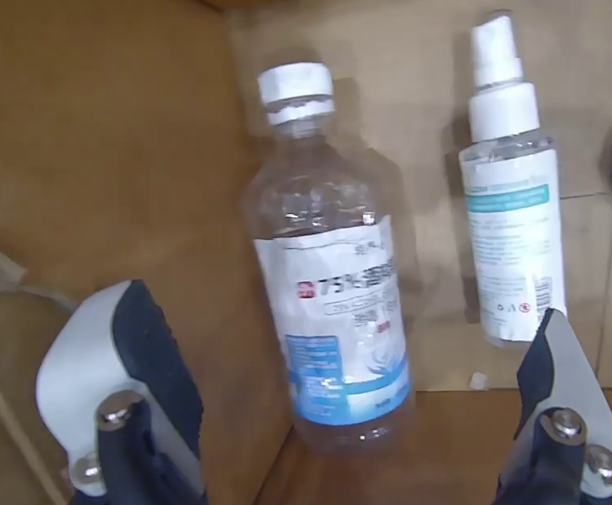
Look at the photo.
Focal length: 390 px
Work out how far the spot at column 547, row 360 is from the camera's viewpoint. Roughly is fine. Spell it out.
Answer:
Nine centimetres
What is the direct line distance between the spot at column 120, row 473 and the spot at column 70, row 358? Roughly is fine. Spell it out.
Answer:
Three centimetres
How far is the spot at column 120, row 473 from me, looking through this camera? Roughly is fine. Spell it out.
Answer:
Seven centimetres
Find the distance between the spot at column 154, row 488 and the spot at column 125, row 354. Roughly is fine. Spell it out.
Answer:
Three centimetres
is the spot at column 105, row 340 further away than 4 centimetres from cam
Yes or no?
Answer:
Yes
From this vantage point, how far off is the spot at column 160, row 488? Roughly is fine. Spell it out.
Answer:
Seven centimetres
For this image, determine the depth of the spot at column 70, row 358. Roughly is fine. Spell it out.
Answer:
Eight centimetres
